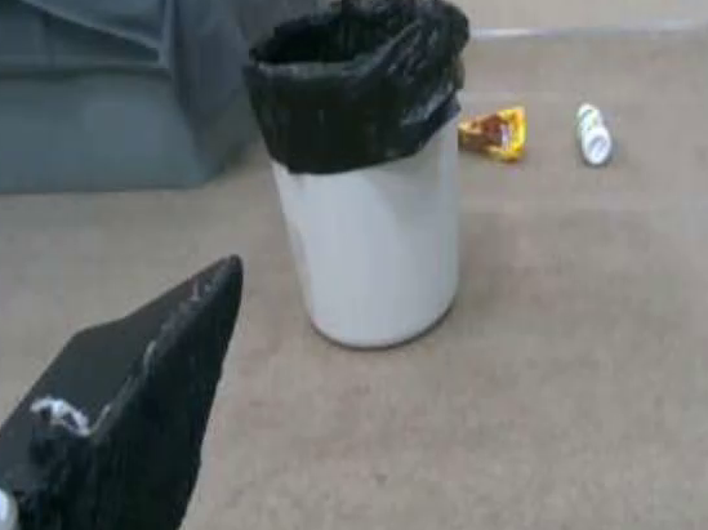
how far is pixel (34, 357) from pixel (570, 9) in real life
Use cm.
Answer: 134.4 cm.
Does pixel (440, 515) sit beyond the 110 cm mark from the camera? Reply YES or NO.
Answer: NO.
Distance of pixel (34, 357) from camera < 39 cm? Reply YES or NO.
Answer: NO.
Please compute the straight-line distance between pixel (552, 481) and pixel (657, 151). Use cm.
Answer: 62.7 cm.
For this image, determine the depth of pixel (552, 481). Use cm.
Answer: 54.6 cm.
How much more distant from the viewpoint is pixel (570, 9) than pixel (657, 151) (cm)?
Answer: 59.2 cm.
Which of the two, pixel (0, 350) or pixel (611, 415), is further from the camera?
Answer: Pixel (0, 350).
